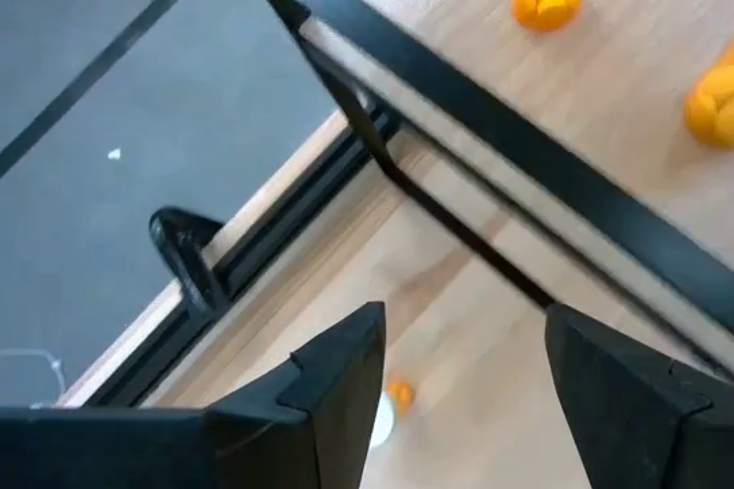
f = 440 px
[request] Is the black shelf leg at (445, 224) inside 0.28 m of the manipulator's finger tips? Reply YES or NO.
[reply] YES
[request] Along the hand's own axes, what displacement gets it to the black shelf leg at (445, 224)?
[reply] 0.004 m to the left; 0.028 m down; 0.176 m forward
